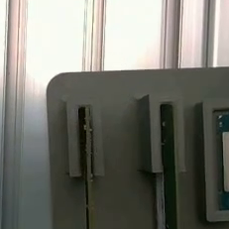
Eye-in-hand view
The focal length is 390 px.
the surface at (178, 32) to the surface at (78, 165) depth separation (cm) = 4.0
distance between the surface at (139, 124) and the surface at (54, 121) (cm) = 4.1
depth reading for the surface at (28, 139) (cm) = 19.4
